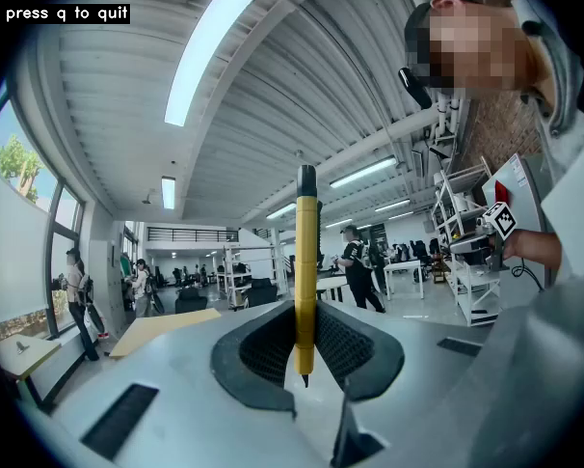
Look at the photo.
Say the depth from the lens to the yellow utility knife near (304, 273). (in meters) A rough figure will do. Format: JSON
{"value_m": 0.1}
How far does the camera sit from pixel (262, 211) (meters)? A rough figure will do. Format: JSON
{"value_m": 4.0}
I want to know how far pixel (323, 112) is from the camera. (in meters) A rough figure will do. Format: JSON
{"value_m": 1.4}
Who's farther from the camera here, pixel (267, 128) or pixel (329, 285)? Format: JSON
{"value": "pixel (329, 285)"}
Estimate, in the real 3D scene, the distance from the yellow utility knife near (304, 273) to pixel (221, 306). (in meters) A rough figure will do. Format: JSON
{"value_m": 5.1}
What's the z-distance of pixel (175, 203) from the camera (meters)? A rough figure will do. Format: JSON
{"value_m": 3.0}
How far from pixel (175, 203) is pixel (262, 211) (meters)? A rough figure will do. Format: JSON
{"value_m": 2.2}
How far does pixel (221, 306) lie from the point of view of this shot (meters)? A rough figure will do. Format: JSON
{"value_m": 4.2}
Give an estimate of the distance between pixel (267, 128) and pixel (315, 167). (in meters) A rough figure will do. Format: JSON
{"value_m": 1.2}
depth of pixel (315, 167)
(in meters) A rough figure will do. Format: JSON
{"value_m": 2.5}
